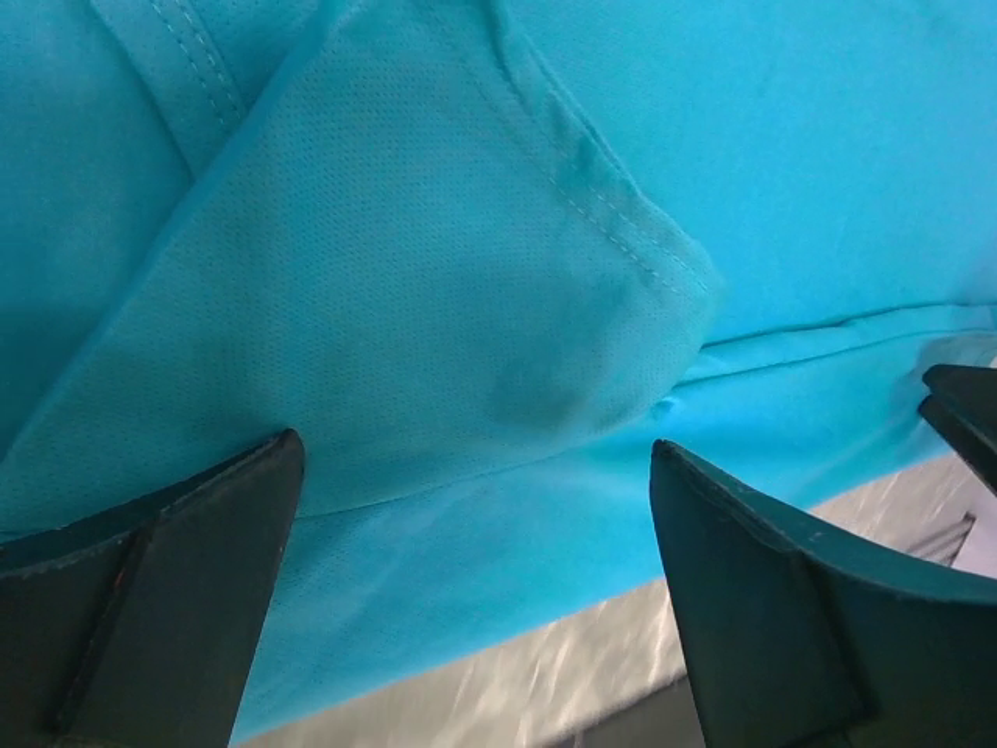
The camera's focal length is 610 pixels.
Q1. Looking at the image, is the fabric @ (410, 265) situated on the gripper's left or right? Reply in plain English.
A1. To center on the fabric @ (410, 265), the arm must translate left.

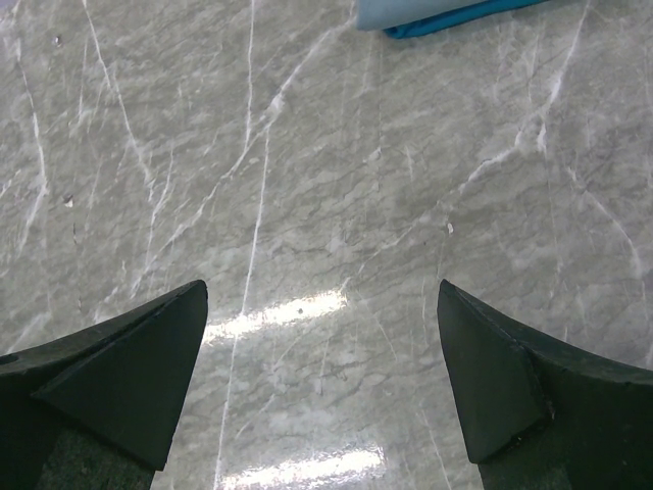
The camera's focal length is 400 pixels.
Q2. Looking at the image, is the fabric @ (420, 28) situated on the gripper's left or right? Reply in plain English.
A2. To center on the fabric @ (420, 28), the arm must translate right.

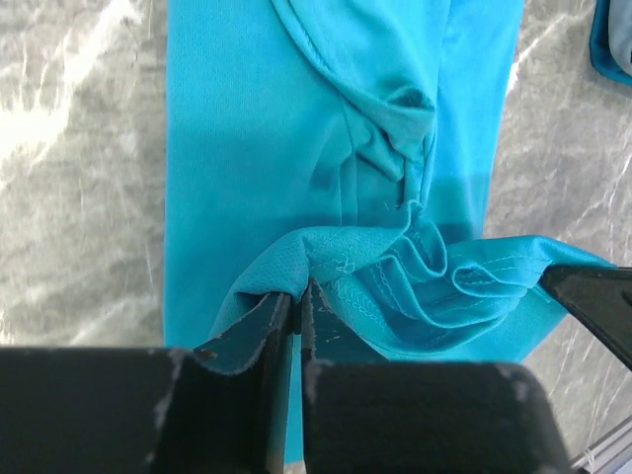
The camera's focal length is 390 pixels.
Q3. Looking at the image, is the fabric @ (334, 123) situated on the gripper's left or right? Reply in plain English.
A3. To center on the fabric @ (334, 123), the arm must translate right.

